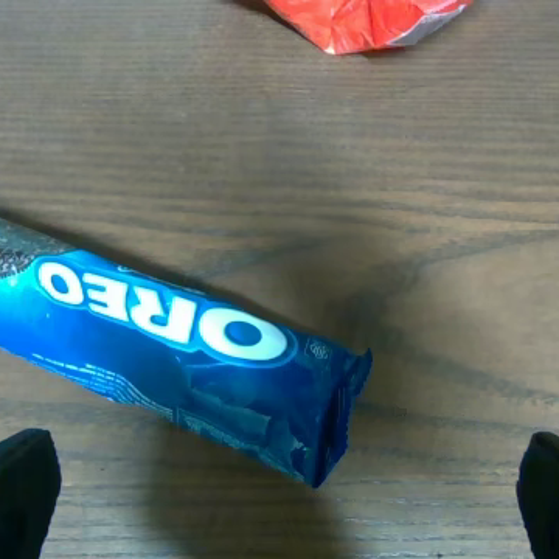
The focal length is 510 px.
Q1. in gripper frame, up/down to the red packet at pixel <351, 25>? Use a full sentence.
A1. For the arm to point straight at the red packet at pixel <351, 25>, its up/down shift in the gripper's own frame is 7.6 cm up.

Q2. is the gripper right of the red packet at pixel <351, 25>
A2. No.

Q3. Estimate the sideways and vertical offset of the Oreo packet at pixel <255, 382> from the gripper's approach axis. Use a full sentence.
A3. The sideways and vertical offset from the gripper's axis to the Oreo packet at pixel <255, 382> is 0.8 cm to the left and 2.7 cm down.

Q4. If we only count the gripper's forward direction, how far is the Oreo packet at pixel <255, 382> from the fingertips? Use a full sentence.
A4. The approach-axis offset between the TCP and the Oreo packet at pixel <255, 382> is 5.8 cm.

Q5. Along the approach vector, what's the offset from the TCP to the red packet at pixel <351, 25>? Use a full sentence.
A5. Along the gripper's pointing direction, the red packet at pixel <351, 25> lies ahead of the fingertips by 19.7 cm.

